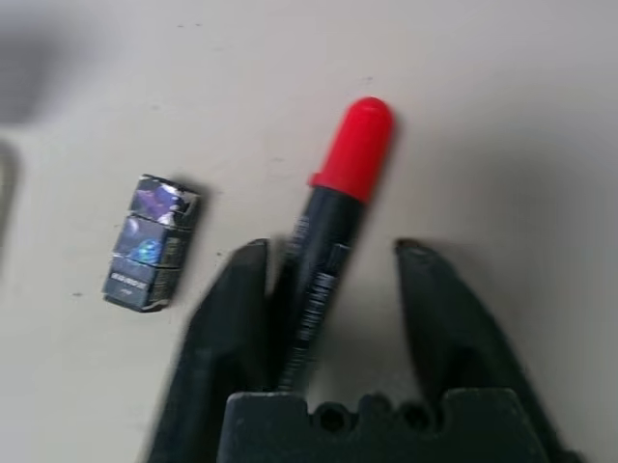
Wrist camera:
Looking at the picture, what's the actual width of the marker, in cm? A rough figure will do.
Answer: 2
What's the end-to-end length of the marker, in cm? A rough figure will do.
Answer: 9
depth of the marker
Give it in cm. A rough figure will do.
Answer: 12
